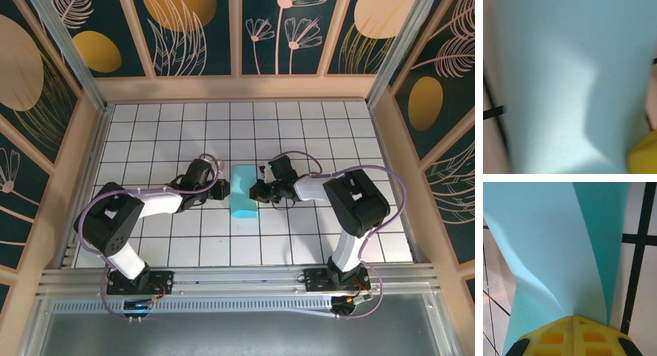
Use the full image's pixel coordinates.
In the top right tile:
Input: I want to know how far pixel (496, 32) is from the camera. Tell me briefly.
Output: Depth: 13.6 cm.
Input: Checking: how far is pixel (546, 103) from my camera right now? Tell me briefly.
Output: It's 13.0 cm away.
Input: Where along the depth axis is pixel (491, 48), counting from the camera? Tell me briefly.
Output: 13.3 cm.
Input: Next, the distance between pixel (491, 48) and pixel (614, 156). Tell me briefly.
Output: It's about 9.2 cm.
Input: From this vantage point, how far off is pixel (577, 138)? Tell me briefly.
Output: Its depth is about 14.1 cm.
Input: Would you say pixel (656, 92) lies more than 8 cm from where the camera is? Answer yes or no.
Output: yes
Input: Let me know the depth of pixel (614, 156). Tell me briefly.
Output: About 15.6 cm.
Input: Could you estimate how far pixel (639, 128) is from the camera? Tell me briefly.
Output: The depth is 17.1 cm.
